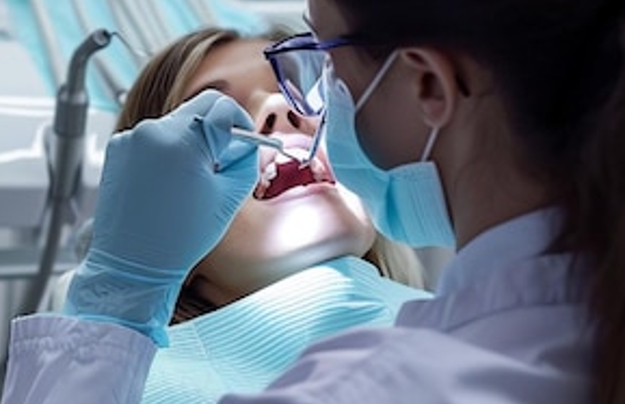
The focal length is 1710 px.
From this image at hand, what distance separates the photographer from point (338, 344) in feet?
3.31

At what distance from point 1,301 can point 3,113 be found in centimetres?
134

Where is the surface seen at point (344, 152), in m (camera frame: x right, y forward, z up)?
(0.02, 1.15, 0.03)

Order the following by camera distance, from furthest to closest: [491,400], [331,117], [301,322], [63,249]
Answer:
1. [63,249]
2. [301,322]
3. [331,117]
4. [491,400]

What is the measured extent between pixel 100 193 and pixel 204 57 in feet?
1.01

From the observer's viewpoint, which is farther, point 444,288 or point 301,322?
point 301,322

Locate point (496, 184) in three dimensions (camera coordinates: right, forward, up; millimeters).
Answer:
(113, 1058, 11)

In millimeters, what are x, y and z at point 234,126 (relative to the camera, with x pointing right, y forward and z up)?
(-58, 1260, 56)

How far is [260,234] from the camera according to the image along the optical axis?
1.49 meters

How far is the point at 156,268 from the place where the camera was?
1.24m

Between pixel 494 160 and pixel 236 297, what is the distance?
1.80 ft

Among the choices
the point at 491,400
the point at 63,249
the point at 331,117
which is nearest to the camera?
the point at 491,400

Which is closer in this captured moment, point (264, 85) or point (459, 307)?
point (459, 307)

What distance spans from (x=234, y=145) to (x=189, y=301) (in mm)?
337

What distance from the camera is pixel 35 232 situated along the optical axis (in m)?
1.75

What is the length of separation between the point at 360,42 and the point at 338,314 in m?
0.44

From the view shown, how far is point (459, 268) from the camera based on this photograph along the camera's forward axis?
41.6 inches

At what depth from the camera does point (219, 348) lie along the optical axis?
147 centimetres

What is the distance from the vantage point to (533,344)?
0.99 m

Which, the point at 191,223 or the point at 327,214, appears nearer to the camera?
the point at 191,223

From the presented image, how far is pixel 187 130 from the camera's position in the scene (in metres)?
1.23

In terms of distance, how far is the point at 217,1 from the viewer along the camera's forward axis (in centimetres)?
187

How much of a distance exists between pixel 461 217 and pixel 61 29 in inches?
35.6
